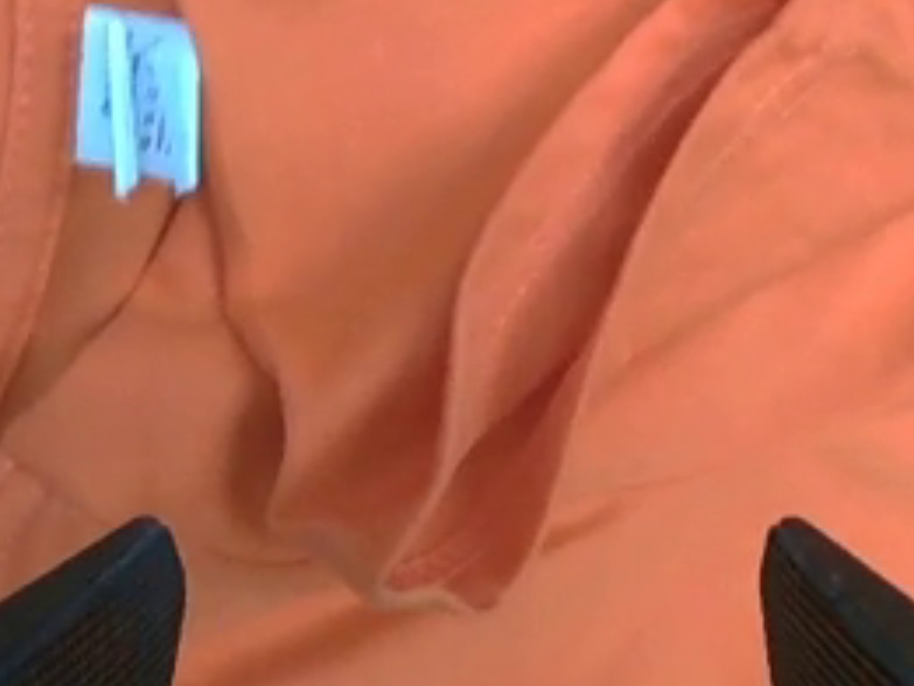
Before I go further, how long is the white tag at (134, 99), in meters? Maybe 0.028 meters.
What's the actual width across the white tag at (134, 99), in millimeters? It's about 20 millimeters across.
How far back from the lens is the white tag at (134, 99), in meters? It's 0.223 meters away.
